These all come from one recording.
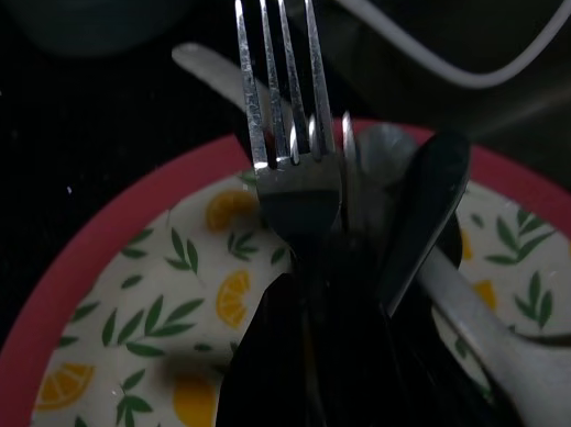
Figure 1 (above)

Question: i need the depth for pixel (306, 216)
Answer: 12.5 centimetres

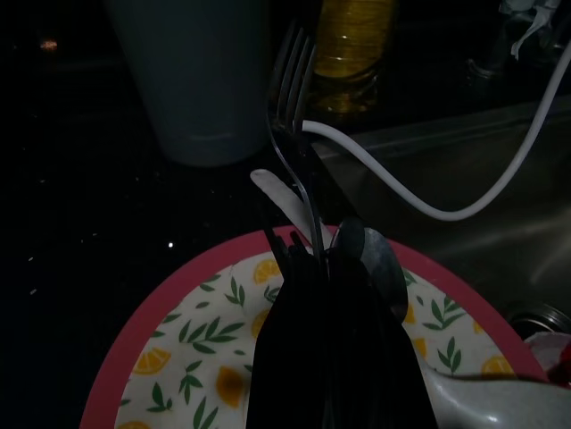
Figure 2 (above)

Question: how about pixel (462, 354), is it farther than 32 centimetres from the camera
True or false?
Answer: false

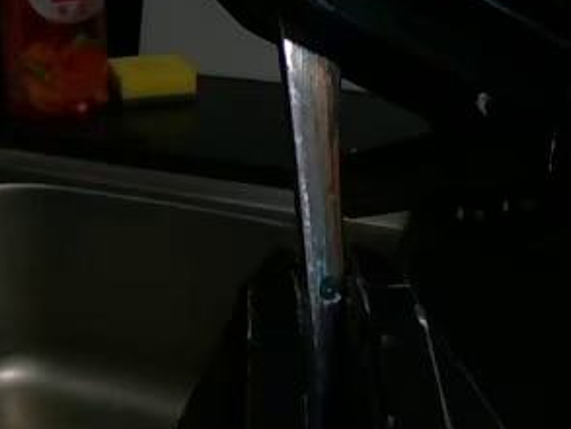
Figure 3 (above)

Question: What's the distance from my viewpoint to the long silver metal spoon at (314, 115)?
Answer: 9.6 centimetres

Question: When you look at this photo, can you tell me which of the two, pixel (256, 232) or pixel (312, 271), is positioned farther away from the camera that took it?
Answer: pixel (256, 232)

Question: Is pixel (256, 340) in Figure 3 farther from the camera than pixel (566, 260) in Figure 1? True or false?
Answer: false

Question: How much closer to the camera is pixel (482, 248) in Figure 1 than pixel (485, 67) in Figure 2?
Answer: 27.2 centimetres

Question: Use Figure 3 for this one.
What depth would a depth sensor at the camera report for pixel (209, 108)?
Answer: 73.8 centimetres

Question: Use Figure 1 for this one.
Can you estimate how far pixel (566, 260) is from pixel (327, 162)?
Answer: 9.3 centimetres

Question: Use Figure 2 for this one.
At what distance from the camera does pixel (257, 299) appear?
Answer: 21.6 centimetres

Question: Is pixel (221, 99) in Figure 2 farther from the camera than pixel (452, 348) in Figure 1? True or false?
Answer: true

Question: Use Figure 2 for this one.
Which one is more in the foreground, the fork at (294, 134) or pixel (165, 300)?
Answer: the fork at (294, 134)

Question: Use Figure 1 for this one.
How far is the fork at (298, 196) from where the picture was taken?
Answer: 12.9 centimetres

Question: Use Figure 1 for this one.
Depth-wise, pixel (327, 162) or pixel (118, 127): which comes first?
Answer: pixel (327, 162)

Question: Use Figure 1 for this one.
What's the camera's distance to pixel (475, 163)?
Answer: 17.5 centimetres

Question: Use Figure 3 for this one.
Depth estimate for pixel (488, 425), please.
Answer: 7.7 centimetres

